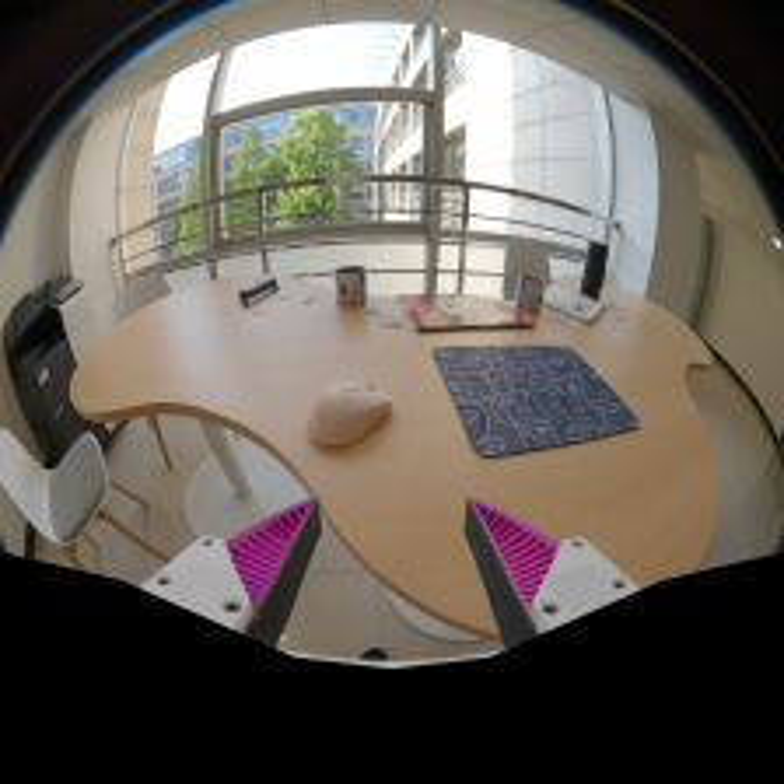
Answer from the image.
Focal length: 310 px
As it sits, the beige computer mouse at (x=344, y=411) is 4 cm tall.
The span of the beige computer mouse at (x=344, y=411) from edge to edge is 9 cm.
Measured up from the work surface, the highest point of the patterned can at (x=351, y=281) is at 8 cm.
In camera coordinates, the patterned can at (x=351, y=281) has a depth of 65 cm.
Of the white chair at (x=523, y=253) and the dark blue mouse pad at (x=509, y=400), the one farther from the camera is the white chair.
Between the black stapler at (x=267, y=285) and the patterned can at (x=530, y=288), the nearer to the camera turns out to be the patterned can.
